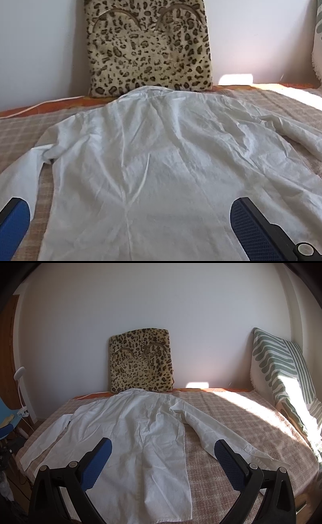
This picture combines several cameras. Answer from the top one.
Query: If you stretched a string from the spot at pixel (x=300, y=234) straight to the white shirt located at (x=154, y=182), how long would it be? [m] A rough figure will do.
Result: 0.23
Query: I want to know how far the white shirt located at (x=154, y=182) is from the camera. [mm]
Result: 357
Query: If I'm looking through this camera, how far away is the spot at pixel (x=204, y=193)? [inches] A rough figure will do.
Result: 13
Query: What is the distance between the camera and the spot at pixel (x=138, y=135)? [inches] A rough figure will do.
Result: 18
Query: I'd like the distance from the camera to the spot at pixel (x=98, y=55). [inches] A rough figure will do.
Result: 26
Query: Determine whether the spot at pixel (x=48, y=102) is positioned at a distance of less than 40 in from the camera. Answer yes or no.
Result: Yes
